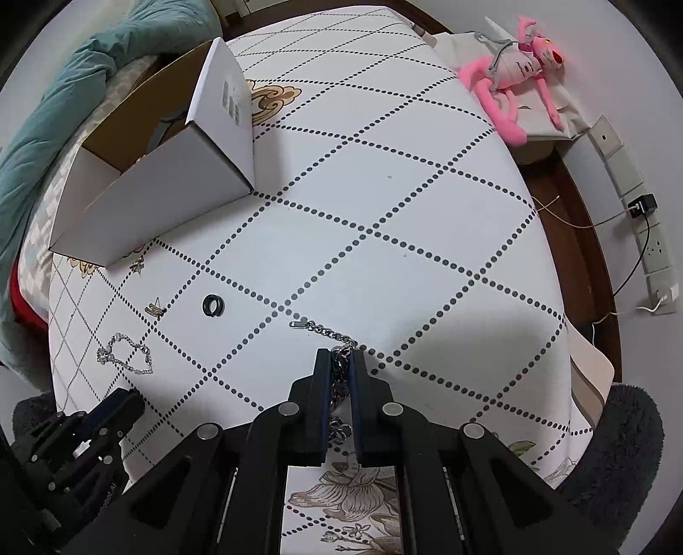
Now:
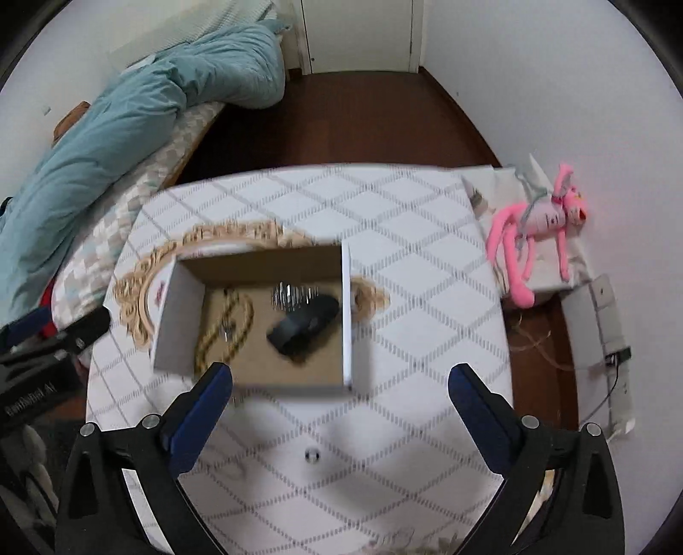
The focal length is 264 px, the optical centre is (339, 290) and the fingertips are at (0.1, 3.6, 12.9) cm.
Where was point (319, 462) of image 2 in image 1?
[223, 311]
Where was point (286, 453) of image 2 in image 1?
[182, 311]
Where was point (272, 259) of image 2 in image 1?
[152, 95]
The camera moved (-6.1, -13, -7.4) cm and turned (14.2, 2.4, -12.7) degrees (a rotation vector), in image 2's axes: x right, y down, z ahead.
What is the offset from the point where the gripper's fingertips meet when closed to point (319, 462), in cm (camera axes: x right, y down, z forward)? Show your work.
In image 1: (223, 311)
Lens distortion: significant, but it mostly cancels in the depth
Without the rotation = (223, 311) rotated by (-14.2, -2.4, 12.7) degrees = (195, 350)
Parallax in x = 195 - 319 = -124 px
Pixels from centre = 195 - 339 = -144 px
Depth = (focal length · move right - pixels from centre · move ahead) / parallax = (264 · (-6.1) - (-144) · (-7.4)) / (-124) = (-1610.4 - 1065.6) / (-124) = -2676 / (-124) = 21.6 cm
Right of the camera ≈ -1.9 cm
Down from the camera ≈ 16.6 cm
From the fingertips = (right, down, depth) - fingertips = (-1.9, 16.6, 21.6) - (0.1, 3.6, 12.9) = (-2.0, 13.0, 8.7) cm
Between the fingers? no
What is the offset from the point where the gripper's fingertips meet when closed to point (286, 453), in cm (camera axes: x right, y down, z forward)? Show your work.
In image 1: (182, 311)
Lens distortion: significant, but it mostly cancels in the depth
Without the rotation = (182, 311) rotated by (-14.2, -2.4, 12.7) degrees = (152, 341)
Parallax in x = 152 - 286 = -134 px
Pixels from centre = 152 - 339 = -187 px
Depth = (focal length · move right - pixels from centre · move ahead) / parallax = (264 · (-6.1) - (-187) · (-7.4)) / (-134) = (-1610.4 - 1383.8) / (-134) = -2994.2 / (-134) = 22.3 cm
Right of the camera ≈ -5.3 cm
Down from the camera ≈ 16.2 cm
From the fingertips = (right, down, depth) - fingertips = (-5.3, 16.2, 22.3) - (0.1, 3.6, 12.9) = (-5.4, 12.6, 9.4) cm
Between the fingers? no
